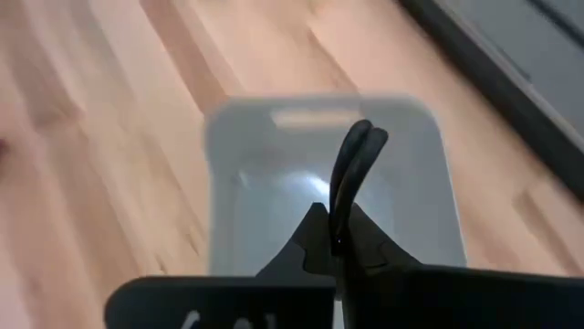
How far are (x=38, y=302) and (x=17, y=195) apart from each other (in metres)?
0.087

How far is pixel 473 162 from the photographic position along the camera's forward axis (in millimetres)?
250

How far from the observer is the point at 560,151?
0.240 metres

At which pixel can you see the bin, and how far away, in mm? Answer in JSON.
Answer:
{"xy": [237, 210], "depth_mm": 234}

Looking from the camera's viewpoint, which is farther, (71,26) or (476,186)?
(71,26)

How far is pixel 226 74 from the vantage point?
0.273 metres

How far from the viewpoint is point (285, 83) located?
0.891 feet

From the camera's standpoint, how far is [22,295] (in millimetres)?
211

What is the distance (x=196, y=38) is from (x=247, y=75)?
0.066 m

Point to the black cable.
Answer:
[351,178]

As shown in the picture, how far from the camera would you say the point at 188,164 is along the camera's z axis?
9.65 inches

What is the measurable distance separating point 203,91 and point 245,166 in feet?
0.271

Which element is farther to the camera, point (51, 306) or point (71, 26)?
point (71, 26)

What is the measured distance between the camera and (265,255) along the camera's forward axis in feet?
0.723

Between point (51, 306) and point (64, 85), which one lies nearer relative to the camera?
point (51, 306)

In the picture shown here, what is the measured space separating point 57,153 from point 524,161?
396 millimetres

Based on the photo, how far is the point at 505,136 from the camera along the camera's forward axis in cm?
25.8

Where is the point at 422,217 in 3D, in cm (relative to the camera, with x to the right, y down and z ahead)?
(9.8, 4.0, 22.9)

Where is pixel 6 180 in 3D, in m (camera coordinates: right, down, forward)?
(-0.235, 0.012, 0.237)
